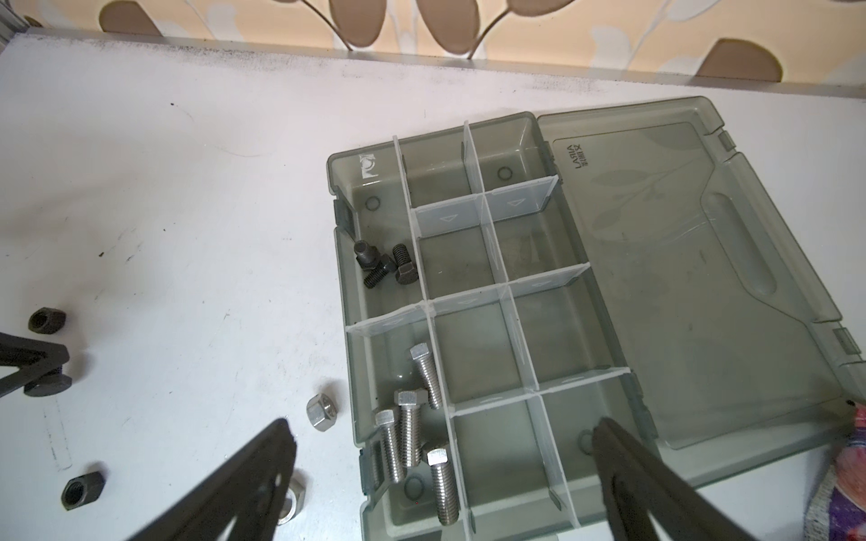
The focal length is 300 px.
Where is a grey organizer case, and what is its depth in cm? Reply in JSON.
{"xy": [618, 290], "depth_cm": 27.8}
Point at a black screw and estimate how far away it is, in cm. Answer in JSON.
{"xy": [386, 267], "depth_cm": 27.7}
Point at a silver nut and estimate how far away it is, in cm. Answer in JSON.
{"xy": [320, 406], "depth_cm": 23.7}
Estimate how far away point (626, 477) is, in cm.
7.7
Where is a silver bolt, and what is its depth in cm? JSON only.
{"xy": [422, 357], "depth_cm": 24.6}
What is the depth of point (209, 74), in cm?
38.3
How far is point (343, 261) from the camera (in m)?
0.25
